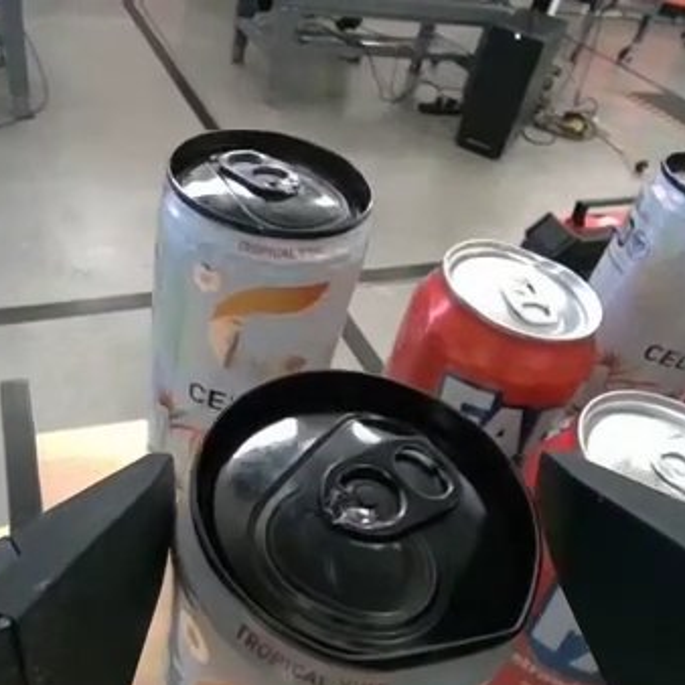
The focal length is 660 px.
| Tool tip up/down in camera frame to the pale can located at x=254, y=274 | up |
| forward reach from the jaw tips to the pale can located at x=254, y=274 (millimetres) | 59 |
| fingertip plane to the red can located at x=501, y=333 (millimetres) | 98 |
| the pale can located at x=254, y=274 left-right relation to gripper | left |
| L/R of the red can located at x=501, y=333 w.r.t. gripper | right |
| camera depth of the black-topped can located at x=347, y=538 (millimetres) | 85 |
